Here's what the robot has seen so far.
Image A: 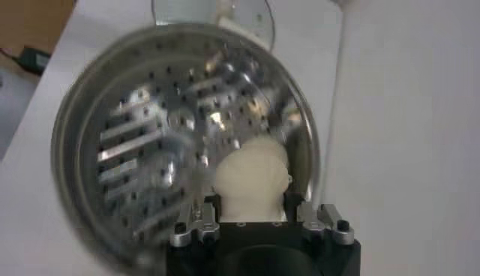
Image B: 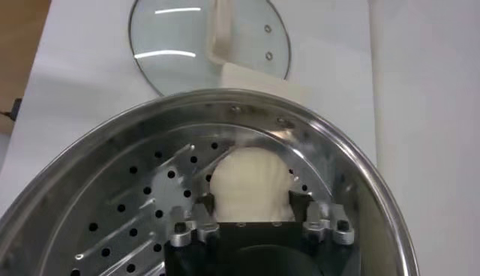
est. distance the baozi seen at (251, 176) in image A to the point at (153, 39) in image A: 189 mm
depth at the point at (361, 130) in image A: 538 mm
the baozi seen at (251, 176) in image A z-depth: 227 mm
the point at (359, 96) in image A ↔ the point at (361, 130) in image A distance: 93 mm
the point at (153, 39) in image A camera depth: 277 mm
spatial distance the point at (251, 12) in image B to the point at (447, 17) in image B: 331 mm
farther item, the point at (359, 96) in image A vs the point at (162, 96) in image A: The point at (359, 96) in image A
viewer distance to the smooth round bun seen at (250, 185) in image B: 222 mm
